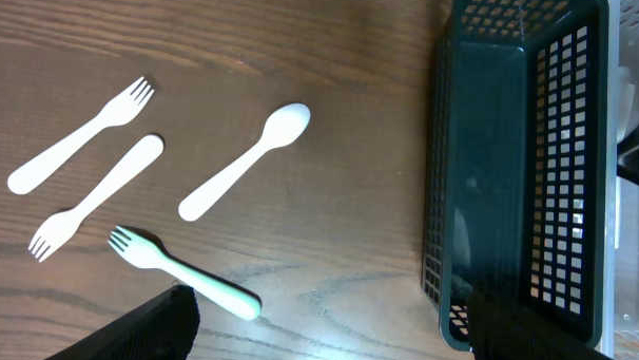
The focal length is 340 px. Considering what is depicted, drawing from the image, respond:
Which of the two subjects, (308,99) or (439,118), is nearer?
(439,118)

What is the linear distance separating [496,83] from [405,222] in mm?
171

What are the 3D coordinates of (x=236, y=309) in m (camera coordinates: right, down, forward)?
(-0.079, 0.123, 0.325)

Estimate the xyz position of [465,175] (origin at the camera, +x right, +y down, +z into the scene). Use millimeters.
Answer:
(148, -4, 343)

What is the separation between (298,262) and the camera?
335 mm

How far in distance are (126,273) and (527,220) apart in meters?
0.40

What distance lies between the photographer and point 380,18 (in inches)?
13.80

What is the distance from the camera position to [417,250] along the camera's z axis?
34.0 centimetres

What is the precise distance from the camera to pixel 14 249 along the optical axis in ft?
1.06

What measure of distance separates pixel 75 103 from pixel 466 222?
0.40m

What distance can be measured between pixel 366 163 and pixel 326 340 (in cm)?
17.8

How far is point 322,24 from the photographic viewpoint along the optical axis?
1.140ft

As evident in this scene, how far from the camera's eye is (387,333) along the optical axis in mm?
335

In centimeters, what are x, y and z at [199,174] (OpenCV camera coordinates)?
(-11.6, -0.5, 33.5)

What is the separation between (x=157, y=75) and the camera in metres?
0.34

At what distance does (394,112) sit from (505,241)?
172 millimetres

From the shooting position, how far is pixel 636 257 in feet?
1.14

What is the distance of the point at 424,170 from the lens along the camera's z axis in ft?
1.13

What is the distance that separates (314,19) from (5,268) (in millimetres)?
379

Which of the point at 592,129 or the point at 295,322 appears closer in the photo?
the point at 592,129
